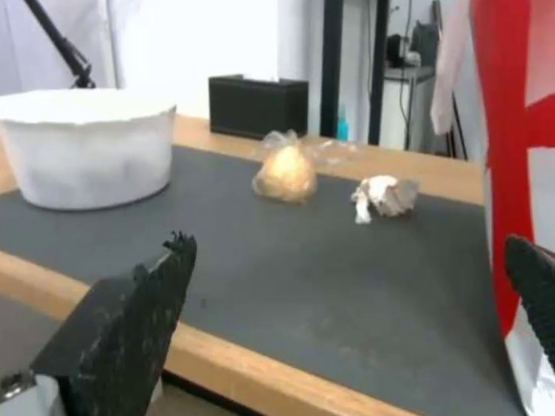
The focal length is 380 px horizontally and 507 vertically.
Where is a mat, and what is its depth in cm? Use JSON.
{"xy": [301, 280], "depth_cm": 38.5}
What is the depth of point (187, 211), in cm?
51.6
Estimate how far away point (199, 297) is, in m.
0.357
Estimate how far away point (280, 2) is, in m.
0.909
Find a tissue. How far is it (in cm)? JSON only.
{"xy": [385, 194], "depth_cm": 49.8}
